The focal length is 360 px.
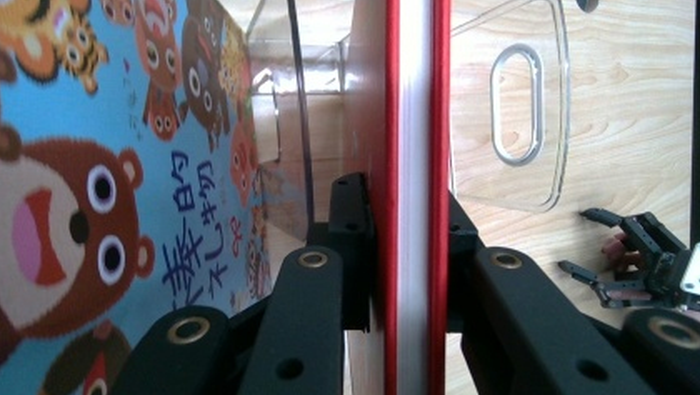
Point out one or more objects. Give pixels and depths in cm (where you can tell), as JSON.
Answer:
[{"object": "red book", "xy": [412, 165], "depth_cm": 7.0}, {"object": "clear rack", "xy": [515, 107]}, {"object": "blue book", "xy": [122, 165], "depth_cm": 10.0}]

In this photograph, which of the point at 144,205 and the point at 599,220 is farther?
the point at 599,220

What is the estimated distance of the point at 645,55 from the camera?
500 millimetres

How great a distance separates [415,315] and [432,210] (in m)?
0.02

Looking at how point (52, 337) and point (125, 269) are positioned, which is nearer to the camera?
point (52, 337)

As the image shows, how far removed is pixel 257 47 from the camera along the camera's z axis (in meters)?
0.25

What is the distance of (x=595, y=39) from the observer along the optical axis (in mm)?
454

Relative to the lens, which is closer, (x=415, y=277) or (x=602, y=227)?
(x=415, y=277)

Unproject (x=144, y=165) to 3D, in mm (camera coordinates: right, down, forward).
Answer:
(-64, -10, 112)

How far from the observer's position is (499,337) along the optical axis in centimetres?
6.3

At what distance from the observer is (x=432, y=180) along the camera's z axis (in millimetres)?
71

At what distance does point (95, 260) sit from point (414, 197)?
7.7 cm

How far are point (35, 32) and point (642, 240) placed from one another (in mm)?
540

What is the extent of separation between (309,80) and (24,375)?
0.27 metres

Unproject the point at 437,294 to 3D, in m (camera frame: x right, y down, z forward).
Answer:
(0.017, 0.019, 0.071)

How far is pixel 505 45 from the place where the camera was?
24.7 cm

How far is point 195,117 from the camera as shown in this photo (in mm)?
158

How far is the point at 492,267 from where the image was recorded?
7.4cm
